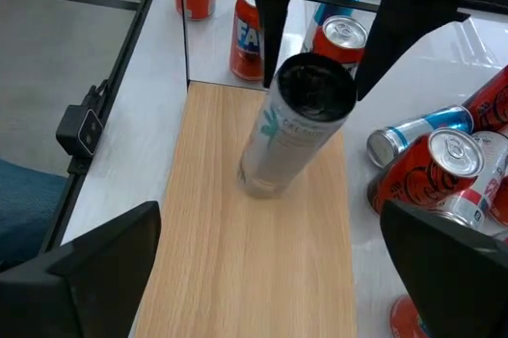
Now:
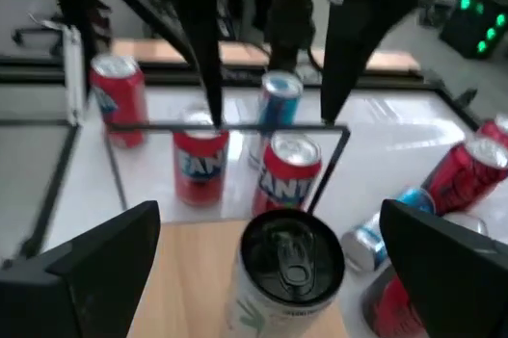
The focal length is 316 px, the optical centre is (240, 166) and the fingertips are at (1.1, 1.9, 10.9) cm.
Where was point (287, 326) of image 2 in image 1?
[296, 136]
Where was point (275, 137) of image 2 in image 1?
[327, 22]
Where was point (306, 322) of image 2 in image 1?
[312, 143]
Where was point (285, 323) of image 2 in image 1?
[292, 131]
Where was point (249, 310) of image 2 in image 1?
[270, 117]
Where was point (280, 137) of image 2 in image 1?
[333, 22]
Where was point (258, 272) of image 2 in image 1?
[286, 88]
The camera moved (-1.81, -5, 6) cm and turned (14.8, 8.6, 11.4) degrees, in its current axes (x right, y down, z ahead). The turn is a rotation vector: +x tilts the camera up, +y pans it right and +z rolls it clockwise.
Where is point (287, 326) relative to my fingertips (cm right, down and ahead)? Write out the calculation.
Same point in image 1: (296, 136)
Lens distortion: small
Without the rotation = (296, 136) rotated by (-14.8, -8.6, -11.4) degrees = (249, 212)
Shift in y = 212 - 326 = -114 px
Pixels from centre = 212 - 166 = 46 px
Depth = (focal length × move down - pixels from centre × move ahead) / shift = (316 × (-5) - 46 × 6) / (-114) = (-1580 - 276) / (-114) = -1856 / (-114) = 16.3 cm
Right of the camera ≈ 2.5 cm
Down from the camera ≈ 8.4 cm
Offset = (right, down, depth) - fingertips = (2.5, 8.4, 16.3) - (1.1, 1.9, 10.9) = (1.4, 6.5, 5.4) cm
Is that point where the fingertips would close? no
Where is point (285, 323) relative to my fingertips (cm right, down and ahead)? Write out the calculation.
Same point in image 1: (292, 131)
Lens distortion: small
Without the rotation = (292, 131) rotated by (-14.8, -8.6, -11.4) degrees = (244, 208)
Shift in y = 208 - 323 = -115 px
Pixels from centre = 208 - 166 = 42 px
Depth = (focal length × move down - pixels from centre × move ahead) / shift = (316 × (-5) - 42 × 6) / (-115) = (-1580 - 252) / (-115) = -1832 / (-115) = 15.9 cm
Right of the camera = (x - centre x) × depth / focal length = (285 - 240) × 15.9 / 316 = 2.3 cm
Down from the camera = (y - centre y) × depth / focal length = (323 - 166) × 15.9 / 316 = 7.9 cm
Offset = (right, down, depth) - fingertips = (2.3, 7.9, 15.9) - (1.1, 1.9, 10.9) = (1.2, 6.0, 5.0) cm
Is that point where the fingertips would close? no
